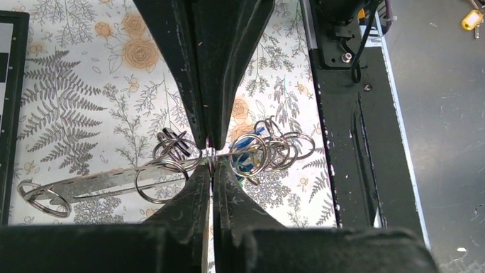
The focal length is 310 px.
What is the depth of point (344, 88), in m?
0.43
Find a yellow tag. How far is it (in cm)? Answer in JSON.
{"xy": [472, 19], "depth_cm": 51.4}
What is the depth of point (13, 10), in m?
0.35
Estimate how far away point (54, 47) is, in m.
0.36
